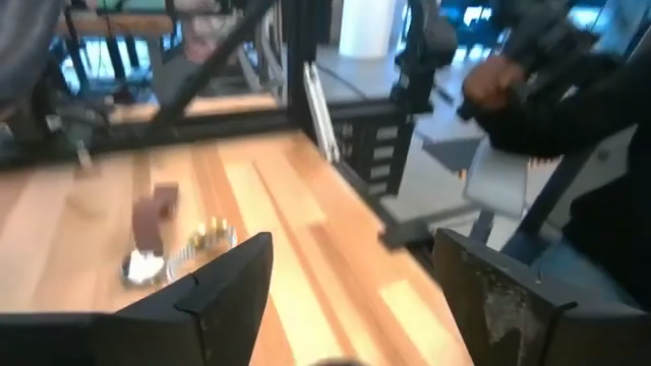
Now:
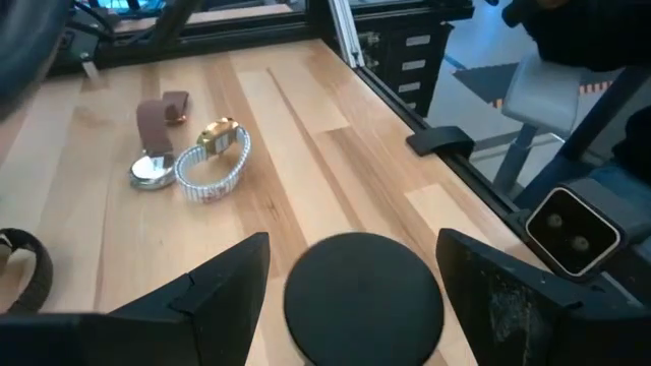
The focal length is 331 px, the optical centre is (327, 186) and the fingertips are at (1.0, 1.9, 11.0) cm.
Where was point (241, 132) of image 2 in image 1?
[229, 228]
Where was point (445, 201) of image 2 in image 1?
[413, 298]
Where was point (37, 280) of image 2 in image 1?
out of view
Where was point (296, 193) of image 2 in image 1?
[281, 298]
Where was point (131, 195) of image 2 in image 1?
[120, 291]
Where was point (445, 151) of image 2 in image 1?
[412, 245]
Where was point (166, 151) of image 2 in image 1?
[156, 248]
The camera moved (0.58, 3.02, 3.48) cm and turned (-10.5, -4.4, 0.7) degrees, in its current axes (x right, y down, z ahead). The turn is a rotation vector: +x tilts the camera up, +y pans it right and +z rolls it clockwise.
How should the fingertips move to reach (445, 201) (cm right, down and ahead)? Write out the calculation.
Match in image 1: (413, 298)
Lens distortion: small
Without the rotation = (413, 298) rotated by (10.5, 4.4, -0.7) degrees = (437, 234)
Shift in y = 234 - 201 = 33 px
Pixels from centre = 234 - 186 = 48 px
Depth = (focal length * move down - pixels from centre * move ahead) / shift = (331 * 3.02 - 48 * 3.48) / 33 = (999.62 - 167.04) / 33 = 832.58 / 33 = 25.2 cm
Right of the camera = (x - centre x) * depth / focal length = (445 - 327) * 25.2 / 331 = 9.0 cm
Down from the camera = (y - centre y) * depth / focal length = (201 - 186) * 25.2 / 331 = 1.1 cm
From the fingertips = (right, down, depth) - fingertips = (9.0, 1.1, 25.2) - (1.0, 1.9, 11.0) = (8.0, -0.8, 14.2) cm
Between the fingers? no
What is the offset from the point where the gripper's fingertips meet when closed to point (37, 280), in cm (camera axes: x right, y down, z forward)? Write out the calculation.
Match in image 1: out of view, so can't triangulate
Depth by eye ~ 19.0 cm
Right of the camera ~ -16.9 cm
Down from the camera ~ 5.5 cm
From the fingertips = (right, down, depth) - fingertips = (-16.9, 5.5, 19.0) - (1.0, 1.9, 11.0) = (-17.9, 3.6, 8.0) cm
Between the fingers? no
